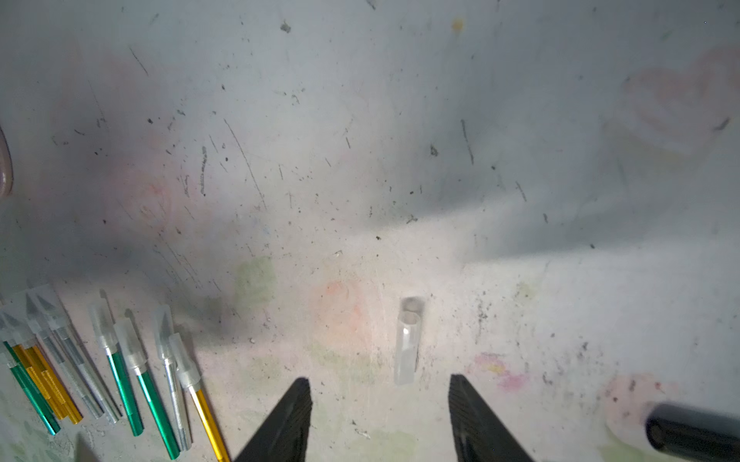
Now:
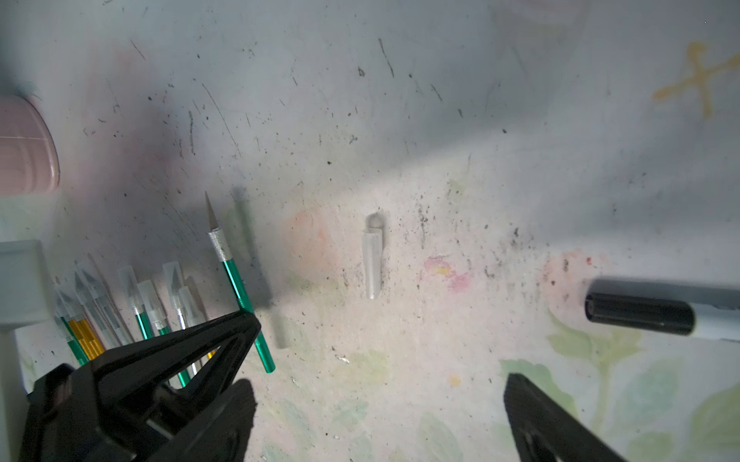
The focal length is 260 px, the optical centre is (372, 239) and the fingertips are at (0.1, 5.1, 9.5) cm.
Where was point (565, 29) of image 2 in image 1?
[682, 159]
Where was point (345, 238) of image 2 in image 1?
[386, 317]
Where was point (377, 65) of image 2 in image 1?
[454, 148]
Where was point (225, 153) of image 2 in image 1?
[246, 201]
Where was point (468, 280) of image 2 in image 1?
[523, 382]
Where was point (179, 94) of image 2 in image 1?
[192, 125]
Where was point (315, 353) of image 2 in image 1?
[331, 424]
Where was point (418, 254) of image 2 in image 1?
[470, 348]
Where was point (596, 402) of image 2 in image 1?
out of view
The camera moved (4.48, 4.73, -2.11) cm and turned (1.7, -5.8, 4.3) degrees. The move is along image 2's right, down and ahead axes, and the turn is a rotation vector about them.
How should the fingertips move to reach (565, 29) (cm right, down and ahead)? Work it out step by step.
Same point in image 1: (682, 159)
Lens distortion: small
Corrected for the turn = (682, 159) rotated by (-1.7, 5.8, -4.3) degrees = (743, 130)
Disparity in x = 743 - 565 = 178 px
Pixels from centre = 743 - 372 = 371 px
Depth = (focal length · move right - pixels from centre · move ahead) / disparity = (260 · 4.48 - 371 · (-2.11)) / 178 = (1164.8 - (-782.81)) / 178 = 1947.61 / 178 = 10.9 cm
Right of the camera ≈ 8.1 cm
Down from the camera ≈ -8.2 cm
Offset = (right, down, depth) - fingertips = (8.1, -8.2, 10.9) - (0.1, 5.1, 9.5) = (8.0, -13.3, 1.4) cm
Is that point where the fingertips would close? no
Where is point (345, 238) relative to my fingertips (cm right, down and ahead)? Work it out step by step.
Same point in image 1: (386, 317)
Lens distortion: small
Corrected for the turn = (386, 317) rotated by (-1.7, 5.8, -4.3) degrees = (419, 324)
Disparity in y = 324 - 238 = 86 px
Pixels from centre = 324 - 239 = 85 px
Depth = (focal length · move down - pixels from centre · move ahead) / disparity = (260 · 4.73 - 85 · (-2.11)) / 86 = (1229.8 - (-179.35)) / 86 = 1409.15 / 86 = 16.4 cm
Right of the camera = (x - centre x) · depth / focal length = (345 - 372) · 16.4 / 260 = -1.7 cm
Down from the camera = (y - centre y) · depth / focal length = (238 - 239) · 16.4 / 260 = -0.1 cm
Offset = (right, down, depth) - fingertips = (-1.7, -0.1, 16.4) - (0.1, 5.1, 9.5) = (-1.8, -5.2, 6.9) cm
Is that point where the fingertips would close? no
